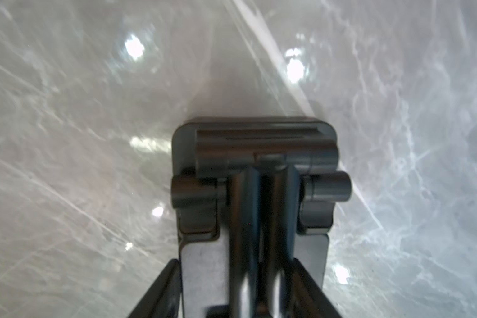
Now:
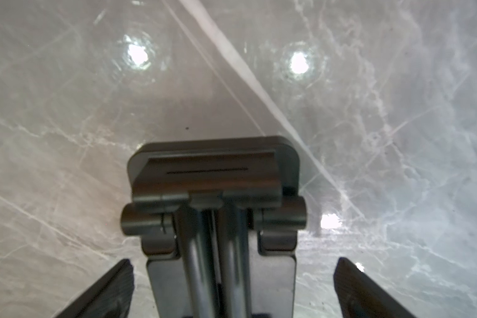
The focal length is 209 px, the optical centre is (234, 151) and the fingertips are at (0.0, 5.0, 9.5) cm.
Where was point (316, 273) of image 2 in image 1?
[335, 276]
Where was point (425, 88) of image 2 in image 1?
[447, 126]
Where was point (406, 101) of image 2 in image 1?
[430, 135]
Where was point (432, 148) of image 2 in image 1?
[446, 175]
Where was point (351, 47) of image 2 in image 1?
[392, 87]
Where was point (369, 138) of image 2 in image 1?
[396, 163]
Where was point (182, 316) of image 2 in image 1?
[209, 310]
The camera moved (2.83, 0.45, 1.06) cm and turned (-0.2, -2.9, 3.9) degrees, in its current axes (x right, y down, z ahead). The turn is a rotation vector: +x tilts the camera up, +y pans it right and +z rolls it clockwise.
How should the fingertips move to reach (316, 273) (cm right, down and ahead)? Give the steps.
Same point in image 1: (335, 276)
Lens distortion: small
With the camera's turn undone = (335, 276) rotated by (0.2, 2.9, -3.9) degrees = (357, 271)
Shift in x = 357 - 316 = 41 px
Pixels from centre = 357 - 234 = 123 px
Depth = (focal length × move right - pixels from centre × move ahead) / shift = (209 × 2.83 - 123 × 1.06) / 41 = (591.47 - 130.38) / 41 = 461.09 / 41 = 11.2 cm
Right of the camera ≈ 4.4 cm
Down from the camera ≈ 6.1 cm
Offset = (right, down, depth) - fingertips = (4.4, 6.1, 11.2) - (0.0, 5.0, 9.5) = (4.4, 1.1, 1.7) cm
Between the fingers? maybe
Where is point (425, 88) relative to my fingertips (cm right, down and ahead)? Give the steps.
Same point in image 1: (447, 126)
Lens distortion: small
With the camera's turn undone = (447, 126) rotated by (0.2, 2.9, -3.9) degrees = (467, 108)
Shift in x = 467 - 425 = 42 px
Pixels from centre = 467 - 234 = 233 px
Depth = (focal length × move right - pixels from centre × move ahead) / shift = (209 × 2.83 - 233 × 1.06) / 42 = (591.47 - 246.98) / 42 = 344.49 / 42 = 8.2 cm
Right of the camera ≈ 7.5 cm
Down from the camera ≈ -2.3 cm
Offset = (right, down, depth) - fingertips = (7.5, -2.3, 8.2) - (0.0, 5.0, 9.5) = (7.5, -7.3, -1.3) cm
Between the fingers? no
